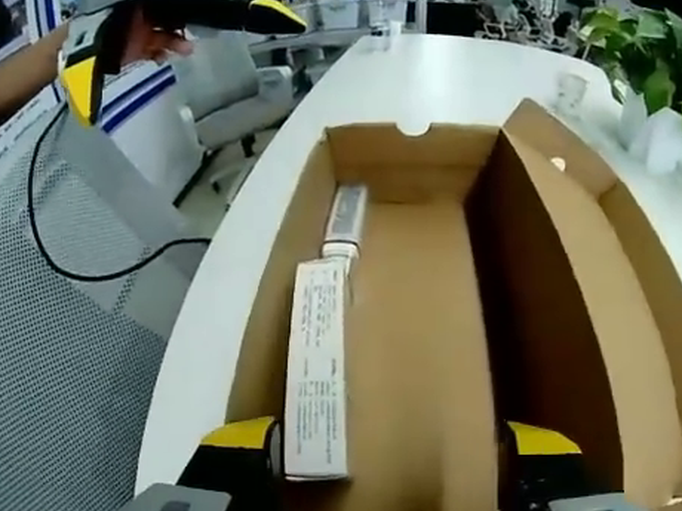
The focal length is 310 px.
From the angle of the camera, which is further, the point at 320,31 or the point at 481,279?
the point at 320,31

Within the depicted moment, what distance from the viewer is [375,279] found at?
0.803 feet

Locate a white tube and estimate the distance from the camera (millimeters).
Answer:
(346, 219), 254 millimeters

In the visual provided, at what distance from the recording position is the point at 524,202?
0.598 ft

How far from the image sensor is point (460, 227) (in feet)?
0.887

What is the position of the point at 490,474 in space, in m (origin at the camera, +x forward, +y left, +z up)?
(0.134, -0.082, -0.128)

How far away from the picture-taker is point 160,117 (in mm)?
1499

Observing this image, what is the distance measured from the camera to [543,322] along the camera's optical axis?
0.484 ft

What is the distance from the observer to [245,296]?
0.843 feet

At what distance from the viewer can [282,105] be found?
1519 millimetres

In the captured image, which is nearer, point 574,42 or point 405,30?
point 405,30

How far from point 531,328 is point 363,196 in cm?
17.7

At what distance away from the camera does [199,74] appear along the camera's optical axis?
4.652 ft

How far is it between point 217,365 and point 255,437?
0.467 feet

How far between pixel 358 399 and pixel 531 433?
12.1 centimetres

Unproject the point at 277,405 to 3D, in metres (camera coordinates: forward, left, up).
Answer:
(0.150, 0.035, -0.077)

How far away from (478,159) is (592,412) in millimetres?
224

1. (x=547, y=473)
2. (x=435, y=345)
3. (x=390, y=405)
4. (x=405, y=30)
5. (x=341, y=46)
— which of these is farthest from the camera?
(x=341, y=46)
